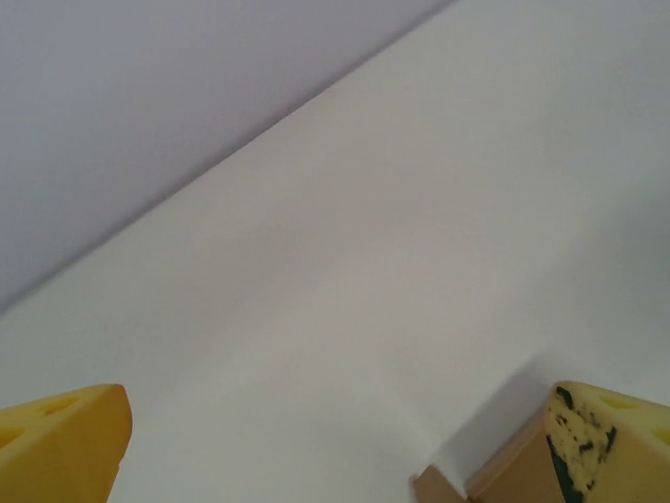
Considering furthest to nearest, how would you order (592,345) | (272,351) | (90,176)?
1. (90,176)
2. (272,351)
3. (592,345)

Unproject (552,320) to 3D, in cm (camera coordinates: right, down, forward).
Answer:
(17.8, 5.6, 33.8)

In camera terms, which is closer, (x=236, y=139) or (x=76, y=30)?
(x=76, y=30)

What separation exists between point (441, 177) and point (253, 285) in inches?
8.59

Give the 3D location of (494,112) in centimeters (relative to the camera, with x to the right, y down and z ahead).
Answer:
(16.8, -14.6, 43.3)

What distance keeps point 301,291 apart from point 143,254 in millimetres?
198

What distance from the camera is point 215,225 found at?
1.500 feet

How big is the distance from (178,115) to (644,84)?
46.8cm

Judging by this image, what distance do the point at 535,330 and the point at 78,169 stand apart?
1.478ft

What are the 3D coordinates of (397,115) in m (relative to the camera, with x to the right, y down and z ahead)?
(0.070, -0.152, 0.461)

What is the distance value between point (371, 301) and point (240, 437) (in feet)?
0.54

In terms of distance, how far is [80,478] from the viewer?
0.08m

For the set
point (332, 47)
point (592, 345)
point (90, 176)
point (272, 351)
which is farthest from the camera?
point (332, 47)

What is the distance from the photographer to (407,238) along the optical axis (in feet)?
1.30

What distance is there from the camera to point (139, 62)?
370mm

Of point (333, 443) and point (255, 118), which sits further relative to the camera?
point (255, 118)

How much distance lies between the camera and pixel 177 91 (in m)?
0.41

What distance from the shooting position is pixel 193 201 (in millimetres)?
478

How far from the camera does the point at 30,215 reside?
41.2cm

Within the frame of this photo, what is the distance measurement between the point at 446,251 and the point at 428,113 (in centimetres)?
16.7

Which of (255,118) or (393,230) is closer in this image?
(393,230)

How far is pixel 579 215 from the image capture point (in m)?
0.37

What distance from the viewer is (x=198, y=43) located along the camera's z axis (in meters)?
0.39
